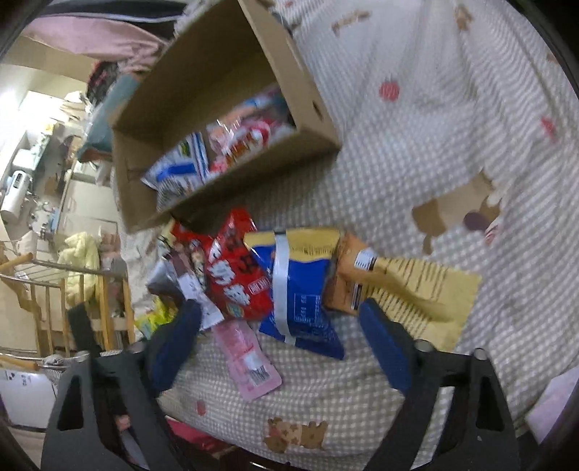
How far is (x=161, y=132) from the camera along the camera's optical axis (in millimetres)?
320

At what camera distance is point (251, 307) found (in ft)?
0.611

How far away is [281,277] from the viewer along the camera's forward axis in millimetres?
137

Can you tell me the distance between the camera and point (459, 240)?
115 mm

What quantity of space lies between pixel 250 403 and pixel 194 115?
1.264ft

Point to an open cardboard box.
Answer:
(311, 94)

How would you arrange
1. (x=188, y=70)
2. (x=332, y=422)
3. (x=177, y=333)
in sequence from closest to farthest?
(x=177, y=333) → (x=332, y=422) → (x=188, y=70)

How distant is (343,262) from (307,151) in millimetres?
87

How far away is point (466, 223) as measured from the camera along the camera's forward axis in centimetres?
11.2

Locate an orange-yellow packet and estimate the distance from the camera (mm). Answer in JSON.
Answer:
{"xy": [398, 279], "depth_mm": 123}

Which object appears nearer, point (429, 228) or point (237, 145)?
point (429, 228)

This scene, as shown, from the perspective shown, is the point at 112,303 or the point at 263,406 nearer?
the point at 263,406

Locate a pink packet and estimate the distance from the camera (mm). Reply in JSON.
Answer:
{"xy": [249, 359], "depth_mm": 203}

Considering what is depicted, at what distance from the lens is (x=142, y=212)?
28.4cm

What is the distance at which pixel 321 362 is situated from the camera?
0.530ft

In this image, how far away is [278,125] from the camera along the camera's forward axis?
0.162m

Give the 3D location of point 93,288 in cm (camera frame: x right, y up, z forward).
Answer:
(-173.8, -44.2, 148.7)

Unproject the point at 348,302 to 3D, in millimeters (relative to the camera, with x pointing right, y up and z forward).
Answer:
(50, -45, 154)

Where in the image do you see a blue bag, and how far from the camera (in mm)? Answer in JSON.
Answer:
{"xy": [300, 290], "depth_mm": 135}

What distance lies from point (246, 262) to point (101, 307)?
180.3 centimetres

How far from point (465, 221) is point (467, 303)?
0.056m

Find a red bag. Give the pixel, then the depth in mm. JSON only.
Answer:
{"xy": [232, 268], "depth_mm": 182}
